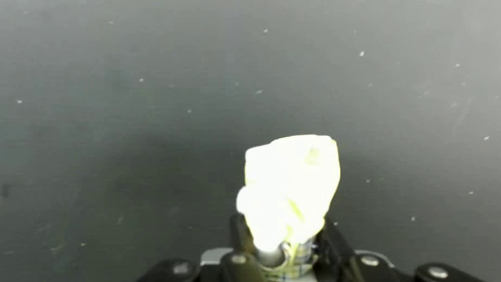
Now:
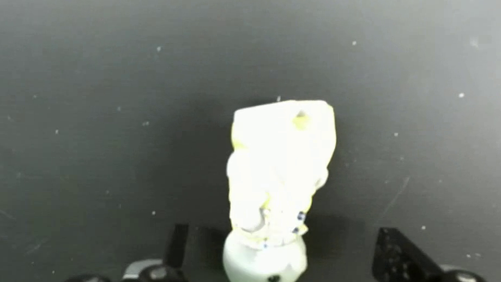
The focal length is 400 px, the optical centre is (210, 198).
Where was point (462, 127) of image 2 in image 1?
out of view
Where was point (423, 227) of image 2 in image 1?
[486, 137]
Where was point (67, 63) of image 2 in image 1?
[194, 55]
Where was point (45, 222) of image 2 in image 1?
[182, 187]
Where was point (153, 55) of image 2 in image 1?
[260, 37]
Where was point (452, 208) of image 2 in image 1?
out of view
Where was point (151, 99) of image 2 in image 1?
[261, 72]
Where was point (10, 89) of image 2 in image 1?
[151, 83]
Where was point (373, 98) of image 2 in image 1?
[435, 40]
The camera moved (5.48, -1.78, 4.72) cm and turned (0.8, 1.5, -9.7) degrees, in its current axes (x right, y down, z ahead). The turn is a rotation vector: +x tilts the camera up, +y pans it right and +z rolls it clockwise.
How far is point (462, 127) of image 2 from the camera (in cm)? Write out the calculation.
In image 1: out of view, so can't triangulate
Depth: about 16.1 cm
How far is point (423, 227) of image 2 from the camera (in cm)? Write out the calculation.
In image 1: (486, 137)
Lens distortion: small
With the camera's turn undone = (486, 137) rotated by (-0.8, -1.5, 9.7) degrees = (476, 189)
Shift in x = 476 - 423 = 53 px
Pixels from centre = 476 - 210 = 266 px
Depth = (focal length * move right - pixels from centre * move ahead) / shift = (400 * 5.48 - 266 * 4.72) / 53 = (2192 - 1255.52) / 53 = 936.48 / 53 = 17.7 cm
